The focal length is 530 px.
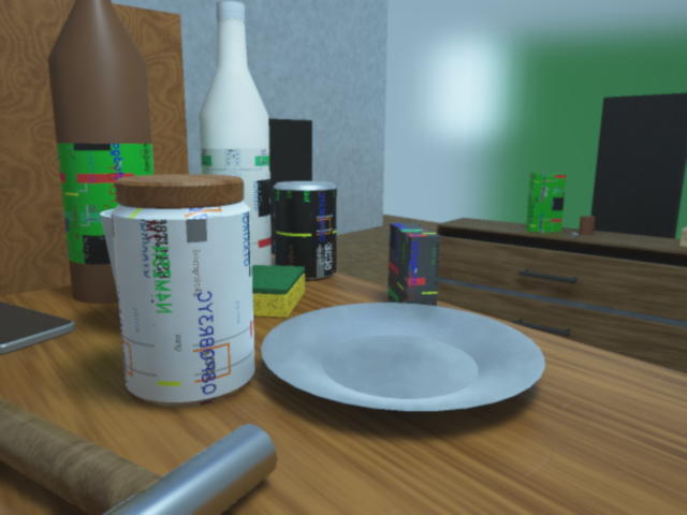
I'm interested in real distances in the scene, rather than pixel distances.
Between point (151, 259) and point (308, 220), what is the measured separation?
0.308 m

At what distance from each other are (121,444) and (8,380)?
13.2 cm

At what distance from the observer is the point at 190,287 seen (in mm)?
307

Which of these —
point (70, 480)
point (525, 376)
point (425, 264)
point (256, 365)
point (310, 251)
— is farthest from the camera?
point (310, 251)

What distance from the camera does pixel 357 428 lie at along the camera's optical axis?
304mm

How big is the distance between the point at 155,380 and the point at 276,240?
12.65 inches

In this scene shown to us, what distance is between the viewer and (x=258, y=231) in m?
0.600

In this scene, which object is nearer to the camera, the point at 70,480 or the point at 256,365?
the point at 70,480

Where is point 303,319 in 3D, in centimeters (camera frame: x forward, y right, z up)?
(43.5, -3.3, -5.0)

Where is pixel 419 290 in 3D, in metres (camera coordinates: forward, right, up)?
(0.480, 0.068, -0.029)

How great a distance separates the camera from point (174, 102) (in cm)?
93.7

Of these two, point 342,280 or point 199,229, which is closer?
point 199,229

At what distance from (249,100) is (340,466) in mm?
420

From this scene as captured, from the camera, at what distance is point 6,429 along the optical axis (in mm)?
256

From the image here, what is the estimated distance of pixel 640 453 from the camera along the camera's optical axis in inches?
11.10

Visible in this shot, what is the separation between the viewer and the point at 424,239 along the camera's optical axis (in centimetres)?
47.0

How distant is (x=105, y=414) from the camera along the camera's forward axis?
31.7 cm

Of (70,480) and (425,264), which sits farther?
(425,264)

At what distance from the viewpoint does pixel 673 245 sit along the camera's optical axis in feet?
4.463

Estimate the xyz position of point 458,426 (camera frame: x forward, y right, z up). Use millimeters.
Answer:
(307, 66, -97)

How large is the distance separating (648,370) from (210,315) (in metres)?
0.309

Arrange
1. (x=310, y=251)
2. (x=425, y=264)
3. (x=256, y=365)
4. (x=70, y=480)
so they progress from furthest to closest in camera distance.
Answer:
1. (x=310, y=251)
2. (x=425, y=264)
3. (x=256, y=365)
4. (x=70, y=480)

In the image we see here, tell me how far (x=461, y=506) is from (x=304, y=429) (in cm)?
9.9
